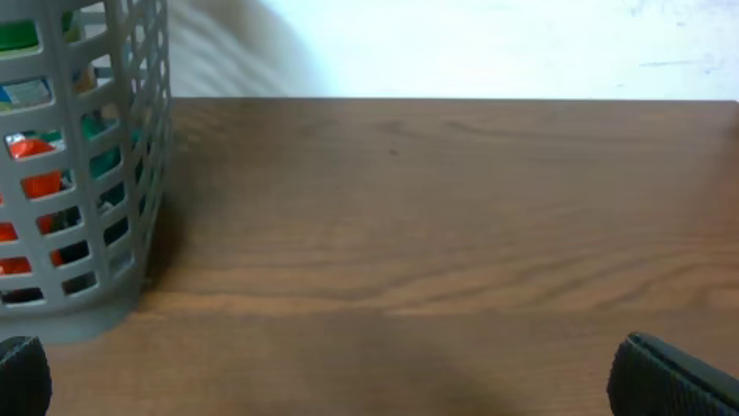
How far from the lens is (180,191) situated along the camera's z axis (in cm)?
43.4

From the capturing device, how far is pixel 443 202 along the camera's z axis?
0.445 metres

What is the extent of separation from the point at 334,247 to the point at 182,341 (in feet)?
0.427

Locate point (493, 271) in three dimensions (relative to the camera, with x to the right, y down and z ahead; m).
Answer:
(0.089, 0.046, 0.376)

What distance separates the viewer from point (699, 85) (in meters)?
0.655

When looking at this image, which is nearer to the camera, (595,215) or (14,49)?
(14,49)

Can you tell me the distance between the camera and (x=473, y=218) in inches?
16.83

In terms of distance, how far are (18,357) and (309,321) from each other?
0.813 ft

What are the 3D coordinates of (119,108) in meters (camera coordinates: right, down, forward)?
(-0.120, -0.048, 0.235)

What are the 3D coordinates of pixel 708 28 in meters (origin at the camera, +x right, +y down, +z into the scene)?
(0.395, -0.210, 0.614)

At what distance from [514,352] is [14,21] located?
11.91 inches

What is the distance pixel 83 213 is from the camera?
9.40 inches

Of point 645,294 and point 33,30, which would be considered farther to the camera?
point 645,294

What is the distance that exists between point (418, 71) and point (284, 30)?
165 millimetres

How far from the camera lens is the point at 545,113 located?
1.999ft

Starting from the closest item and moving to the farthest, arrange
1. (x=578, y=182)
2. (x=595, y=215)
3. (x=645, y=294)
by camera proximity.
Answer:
(x=645, y=294) < (x=595, y=215) < (x=578, y=182)

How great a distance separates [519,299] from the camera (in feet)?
1.159

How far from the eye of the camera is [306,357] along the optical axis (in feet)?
0.991

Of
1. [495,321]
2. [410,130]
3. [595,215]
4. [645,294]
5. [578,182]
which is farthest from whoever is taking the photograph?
[410,130]

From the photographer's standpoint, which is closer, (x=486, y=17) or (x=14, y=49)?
(x=14, y=49)

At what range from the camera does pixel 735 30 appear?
0.617 metres

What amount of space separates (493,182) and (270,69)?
293 mm

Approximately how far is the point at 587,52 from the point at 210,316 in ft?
1.740
